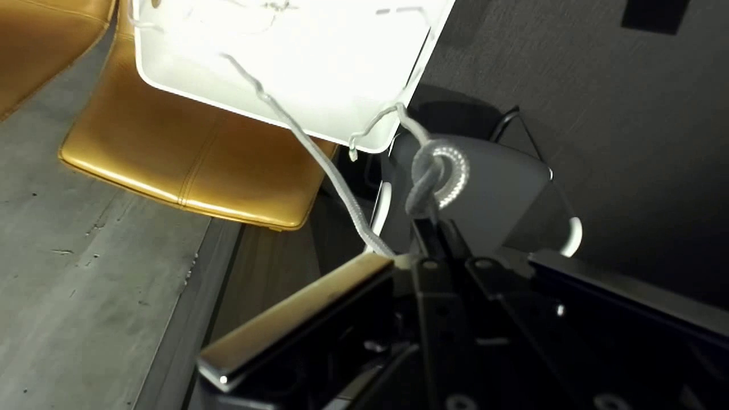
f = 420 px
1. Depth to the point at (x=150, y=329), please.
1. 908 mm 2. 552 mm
2
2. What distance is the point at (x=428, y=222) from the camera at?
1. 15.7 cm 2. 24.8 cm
1
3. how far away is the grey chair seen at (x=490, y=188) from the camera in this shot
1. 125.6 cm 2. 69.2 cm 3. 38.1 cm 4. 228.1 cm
1
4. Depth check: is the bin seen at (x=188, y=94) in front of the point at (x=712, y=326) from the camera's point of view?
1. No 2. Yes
1
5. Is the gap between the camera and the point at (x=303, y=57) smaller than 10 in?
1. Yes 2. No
2
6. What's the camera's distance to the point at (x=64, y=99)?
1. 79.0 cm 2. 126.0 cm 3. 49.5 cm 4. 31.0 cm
1
